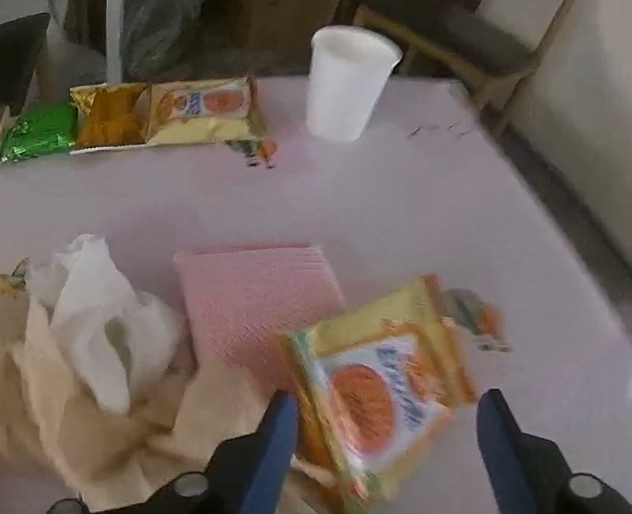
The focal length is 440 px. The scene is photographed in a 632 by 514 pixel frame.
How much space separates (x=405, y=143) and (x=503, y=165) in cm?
10.8

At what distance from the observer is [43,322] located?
0.496 feet

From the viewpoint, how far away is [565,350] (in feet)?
0.876

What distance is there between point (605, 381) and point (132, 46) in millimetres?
1473

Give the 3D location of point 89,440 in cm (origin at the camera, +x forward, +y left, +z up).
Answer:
(14.3, 9.0, -6.7)

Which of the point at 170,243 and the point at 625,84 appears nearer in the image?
the point at 170,243

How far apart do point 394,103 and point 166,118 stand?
236 mm

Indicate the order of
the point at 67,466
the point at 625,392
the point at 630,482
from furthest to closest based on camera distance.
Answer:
the point at 625,392 → the point at 630,482 → the point at 67,466

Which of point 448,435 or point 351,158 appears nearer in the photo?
point 448,435

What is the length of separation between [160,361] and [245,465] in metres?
0.119

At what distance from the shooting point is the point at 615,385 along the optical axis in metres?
0.254

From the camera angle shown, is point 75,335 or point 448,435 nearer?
point 75,335

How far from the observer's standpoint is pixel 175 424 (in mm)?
156

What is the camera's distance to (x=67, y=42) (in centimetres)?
108.2

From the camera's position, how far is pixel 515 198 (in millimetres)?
374

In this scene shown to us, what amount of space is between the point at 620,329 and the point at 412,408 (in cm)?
21.8

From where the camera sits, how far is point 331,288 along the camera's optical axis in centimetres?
23.7

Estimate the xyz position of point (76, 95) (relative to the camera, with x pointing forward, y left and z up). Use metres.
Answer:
(0.314, 0.206, 0.138)

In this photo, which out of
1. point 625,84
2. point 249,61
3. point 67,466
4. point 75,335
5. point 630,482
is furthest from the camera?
point 249,61

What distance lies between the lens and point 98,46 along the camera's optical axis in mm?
1259

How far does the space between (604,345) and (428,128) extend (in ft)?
0.863

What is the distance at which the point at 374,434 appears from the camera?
192mm

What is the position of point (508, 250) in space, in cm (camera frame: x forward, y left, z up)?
(32.2, -15.1, 0.6)
